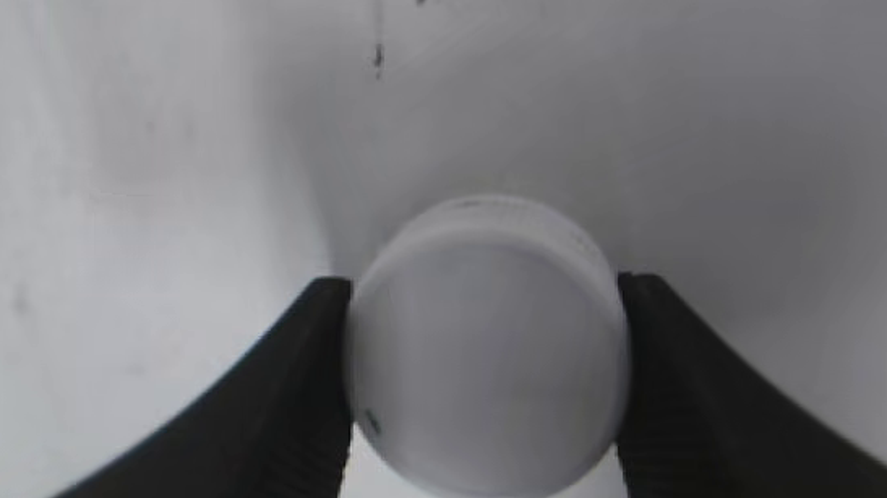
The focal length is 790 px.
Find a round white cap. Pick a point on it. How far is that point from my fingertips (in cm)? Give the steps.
Where the fingertips would meet: at (487, 336), depth ≈ 12.1 cm
Round white cap: at (487, 349), depth ≈ 10.6 cm
Ahead = object depth - fingertip depth = 10.6 - 12.1 = -1.5 cm
Right of the fingertips ≈ 0.0 cm
Down from the fingertips ≈ -0.2 cm
Total distance = √(ahead² + right² + down²) = √((-1.5)² + 0.0² + (-0.2)²) = 1.5 cm
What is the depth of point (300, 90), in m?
0.116
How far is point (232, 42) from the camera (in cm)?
11.4
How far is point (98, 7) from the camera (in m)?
0.113
